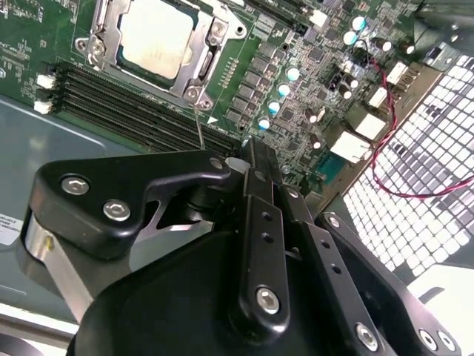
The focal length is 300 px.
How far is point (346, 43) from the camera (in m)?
0.187
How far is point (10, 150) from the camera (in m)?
0.186
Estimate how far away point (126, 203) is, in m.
0.076
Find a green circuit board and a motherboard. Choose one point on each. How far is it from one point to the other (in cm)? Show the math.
Green circuit board: pixel (40, 30), depth ~ 19.8 cm
Motherboard: pixel (158, 76), depth ~ 20.5 cm
Gap across the image ~ 8.4 cm
Depth gap = 20.5 - 19.8 = 0.7 cm
Total distance = sqrt(gap across the image**2 + depth gap**2) = sqrt(8.4**2 + 0.7**2) = 8.4 cm
